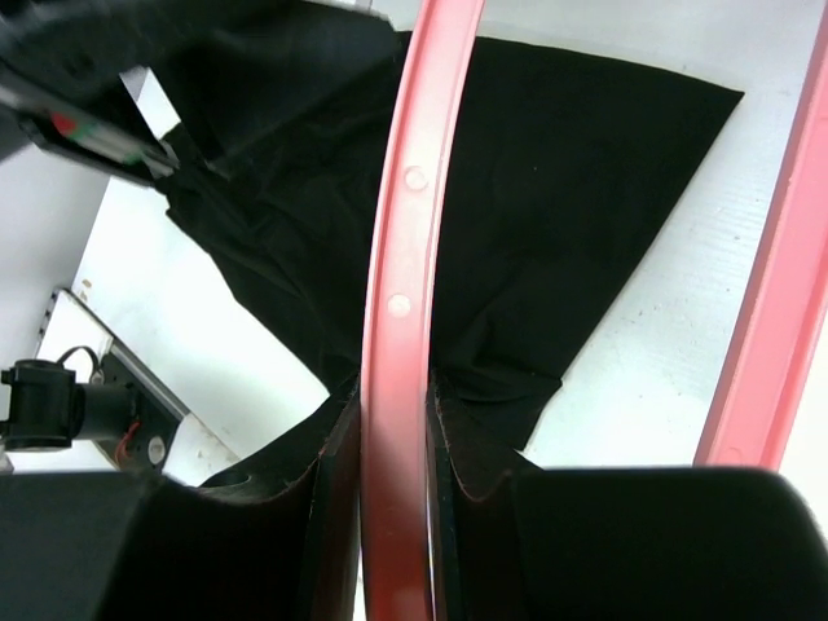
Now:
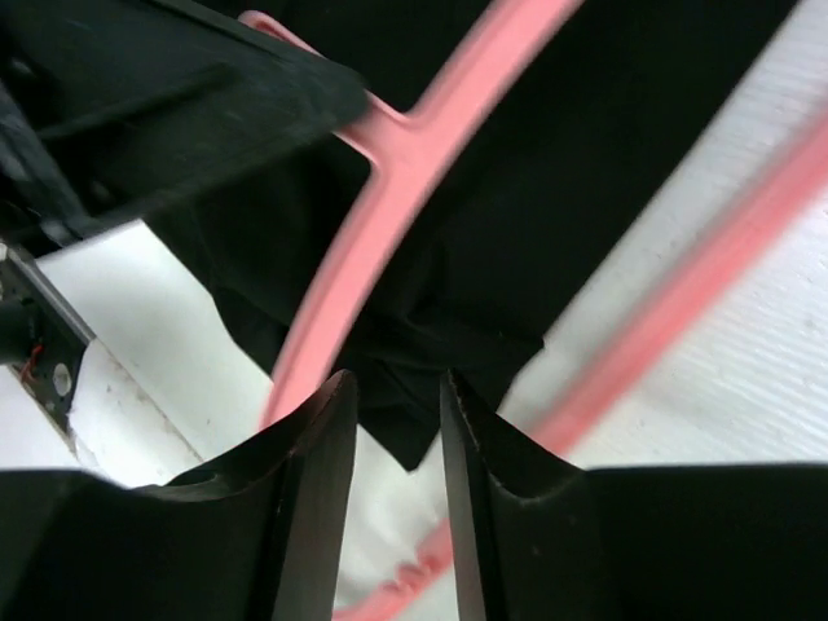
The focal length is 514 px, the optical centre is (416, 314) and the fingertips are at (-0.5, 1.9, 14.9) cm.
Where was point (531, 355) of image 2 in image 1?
[554, 390]
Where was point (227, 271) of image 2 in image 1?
[337, 339]
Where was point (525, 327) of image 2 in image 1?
[549, 370]
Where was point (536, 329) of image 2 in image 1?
[556, 371]
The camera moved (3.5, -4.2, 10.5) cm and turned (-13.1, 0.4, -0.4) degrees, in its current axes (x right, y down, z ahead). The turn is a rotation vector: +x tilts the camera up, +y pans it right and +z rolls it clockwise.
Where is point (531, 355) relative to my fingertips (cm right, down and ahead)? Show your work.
Same point in image 1: (554, 390)
Lens distortion: small
Without the rotation = (554, 390) rotated by (13.1, -0.4, 0.4) degrees = (549, 273)
Disparity in y = 273 - 355 = -82 px
Pixels from centre = 273 - 314 = -41 px
Depth = (focal length * move down - pixels from centre * move ahead) / disparity = (514 * (-4.2) - (-41) * 10.5) / (-82) = (-2158.8 - (-430.5)) / (-82) = -1728.3 / (-82) = 21.1 cm
Right of the camera = (x - centre x) * depth / focal length = (531 - 416) * 21.1 / 514 = 4.7 cm
Down from the camera = (y - centre y) * depth / focal length = (355 - 314) * 21.1 / 514 = 1.7 cm
From the fingertips = (right, down, depth) - fingertips = (4.7, 1.7, 21.1) - (-0.5, 1.9, 14.9) = (5.2, -0.2, 6.2) cm
If I closed now, would that point be between the fingertips? no
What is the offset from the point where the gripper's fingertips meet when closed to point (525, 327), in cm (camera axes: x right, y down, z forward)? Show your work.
Same point in image 1: (549, 370)
Lens distortion: small
Without the rotation = (549, 370) rotated by (13.1, -0.4, 0.4) degrees = (545, 253)
Disparity in y = 253 - 327 = -74 px
Pixels from centre = 253 - 314 = -61 px
Depth = (focal length * move down - pixels from centre * move ahead) / disparity = (514 * (-4.2) - (-61) * 10.5) / (-74) = (-2158.8 - (-640.5)) / (-74) = -1518.3 / (-74) = 20.5 cm
Right of the camera = (x - centre x) * depth / focal length = (525 - 416) * 20.5 / 514 = 4.3 cm
Down from the camera = (y - centre y) * depth / focal length = (327 - 314) * 20.5 / 514 = 0.5 cm
From the fingertips = (right, down, depth) - fingertips = (4.3, 0.5, 20.5) - (-0.5, 1.9, 14.9) = (4.8, -1.4, 5.6) cm
If I closed now, would that point be between the fingertips? no
